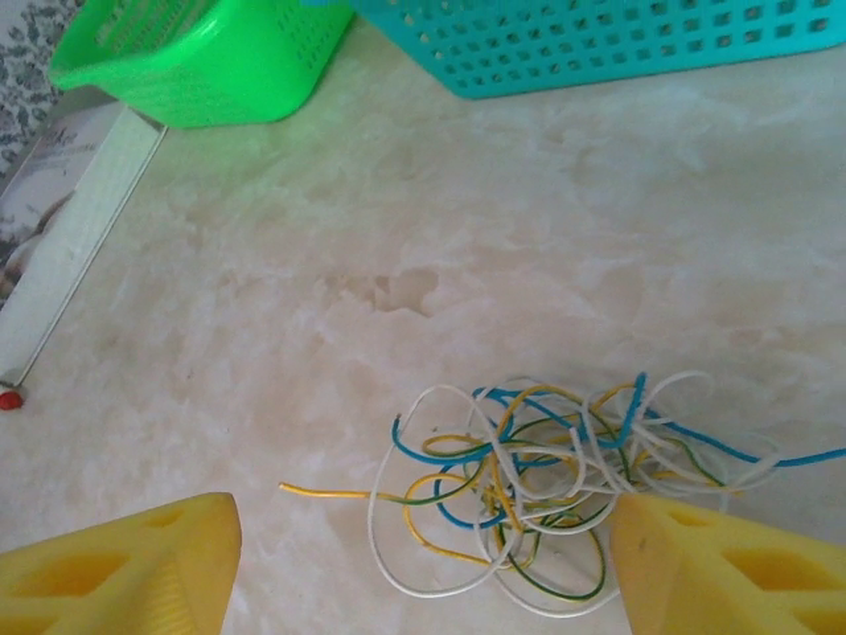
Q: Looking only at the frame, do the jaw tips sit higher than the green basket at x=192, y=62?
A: No.
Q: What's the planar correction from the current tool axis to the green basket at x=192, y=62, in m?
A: Shift 0.143 m to the left and 0.079 m up.
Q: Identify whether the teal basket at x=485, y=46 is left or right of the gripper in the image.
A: Easy: right.
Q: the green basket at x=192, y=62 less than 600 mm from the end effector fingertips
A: yes
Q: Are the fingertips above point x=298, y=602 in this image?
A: Yes.
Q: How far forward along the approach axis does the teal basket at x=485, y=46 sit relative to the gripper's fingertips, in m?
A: The teal basket at x=485, y=46: 0.214 m.
